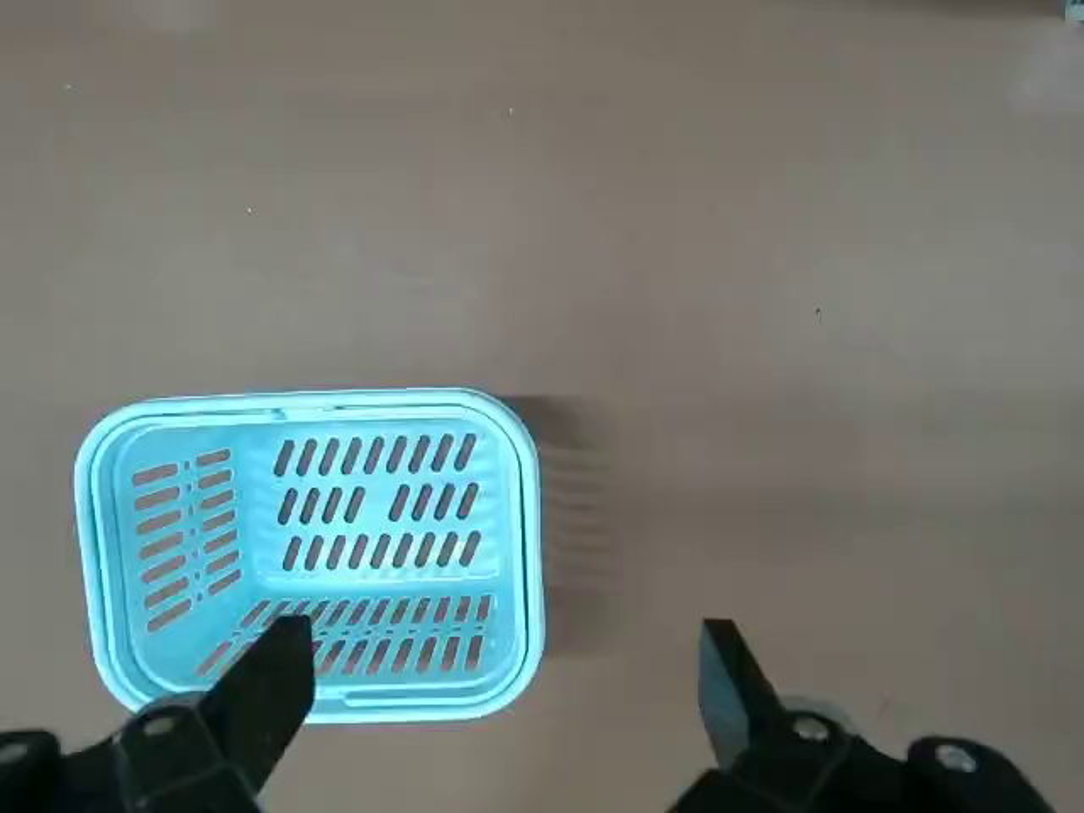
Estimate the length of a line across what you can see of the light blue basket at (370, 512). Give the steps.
Actual size: about 32.2 cm
Opposite edges: (83, 567), (538, 550)
Size in pixels = sqrt((538 - 83)^2 + (567 - 550)^2) = 455 px
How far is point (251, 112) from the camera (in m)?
0.600
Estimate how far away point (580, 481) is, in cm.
62.8
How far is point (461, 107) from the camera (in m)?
0.596
